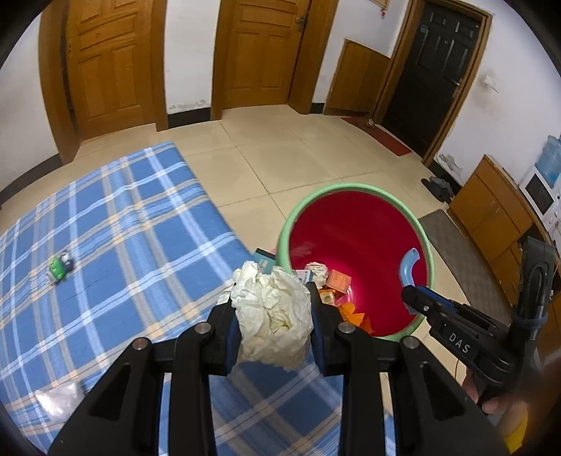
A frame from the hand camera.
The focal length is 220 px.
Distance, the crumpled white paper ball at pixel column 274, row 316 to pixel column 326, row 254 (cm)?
approx. 40.3 centimeters
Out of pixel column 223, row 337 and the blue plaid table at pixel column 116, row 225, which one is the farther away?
the blue plaid table at pixel column 116, row 225
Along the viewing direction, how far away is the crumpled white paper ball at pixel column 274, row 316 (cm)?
approx. 9.2 centimeters
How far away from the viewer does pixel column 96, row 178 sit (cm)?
approx. 24.8 centimeters
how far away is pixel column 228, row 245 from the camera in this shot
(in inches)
approx. 8.5 inches
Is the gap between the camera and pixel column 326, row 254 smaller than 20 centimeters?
no
